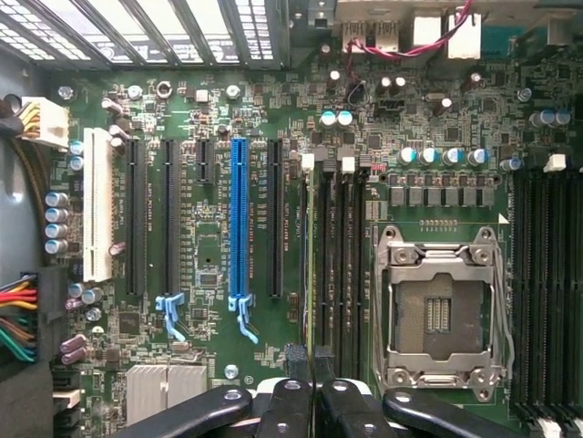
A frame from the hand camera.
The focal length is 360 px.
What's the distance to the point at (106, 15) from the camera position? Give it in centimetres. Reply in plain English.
The distance from the camera to the point at (106, 15) is 15.9 centimetres.

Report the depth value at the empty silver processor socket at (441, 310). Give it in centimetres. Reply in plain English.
Measured from the camera, the empty silver processor socket at (441, 310) is 21.0 centimetres away.

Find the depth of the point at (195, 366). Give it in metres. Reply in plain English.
The distance between the lens and the point at (195, 366) is 0.212 metres.

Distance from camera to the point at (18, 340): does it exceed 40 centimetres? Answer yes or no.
no

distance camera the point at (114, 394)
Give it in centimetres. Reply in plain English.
In camera coordinates, the point at (114, 394) has a depth of 21.6 centimetres.

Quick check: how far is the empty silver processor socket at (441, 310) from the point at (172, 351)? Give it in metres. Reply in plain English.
Taking depth into account, the empty silver processor socket at (441, 310) and the point at (172, 351) are 0.162 metres apart.

